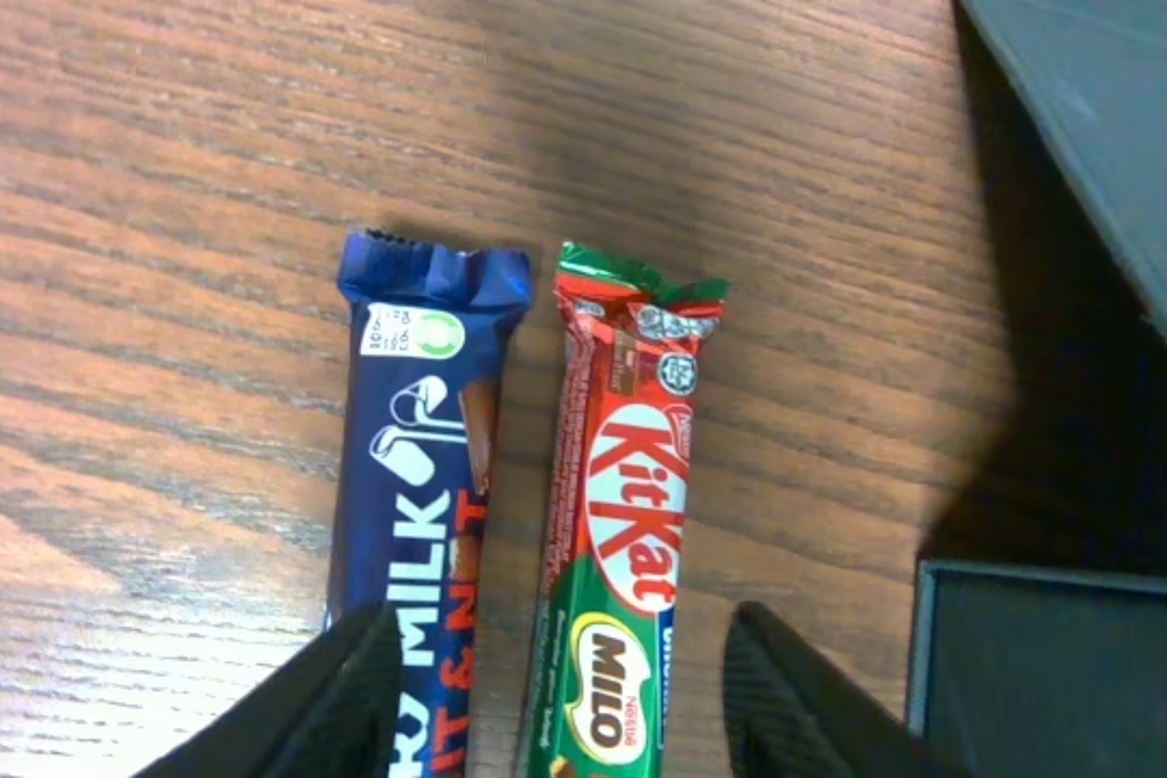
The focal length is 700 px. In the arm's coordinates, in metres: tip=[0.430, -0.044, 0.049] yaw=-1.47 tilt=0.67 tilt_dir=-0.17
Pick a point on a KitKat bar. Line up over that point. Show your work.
KitKat bar: pixel (640, 323)
Where the gripper would land: (494, 594)
Gap right in the image ≈ 0.028 m
Gap up in the image ≈ 0.058 m
Image right, in the arm's axes = (cos(yaw), sin(yaw)) = (cos(-1.47), sin(-1.47)) = (0.101, -0.995)
Image up, in the arm's axes = (-sin(yaw), cos(yaw)) = (0.995, 0.101)
Move = gap right × image right + gap up × image up = 0.028 × (0.101, -0.995) + 0.058 × (0.995, 0.101) = (0.061, -0.022) m
New position = tip + move = (0.430, -0.044) + (0.061, -0.022) = (0.491, -0.066) m
Length of the move = √(0.061² + (-0.022)²) = 0.065 m
Lined up before moving (within 0.02 m)? 0.065 ≥ 0.02, so no
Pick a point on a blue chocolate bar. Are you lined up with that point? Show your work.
Blue chocolate bar: pixel (437, 299)
Where the gripper would land: (494, 594)
Gap right in the image ≈ -0.015 m
Gap up in the image ≈ 0.061 m
Image right, in the arm's axes = (cos(yaw), sin(yaw)) = (cos(-1.47), sin(-1.47)) = (0.101, -0.995)
Image up, in the arm's axes = (-sin(yaw), cos(yaw)) = (0.995, 0.101)
Move = gap right × image right + gap up × image up = -0.015 × (0.101, -0.995) + 0.061 × (0.995, 0.101) = (0.059, 0.021) m
New position = tip + move = (0.430, -0.044) + (0.059, 0.021) = (0.489, -0.023) m
Length of the move = √(0.059² + 0.021²) = 0.063 m
Lined up (within 0.02 m)? 0.063 ≥ 0.02, so no
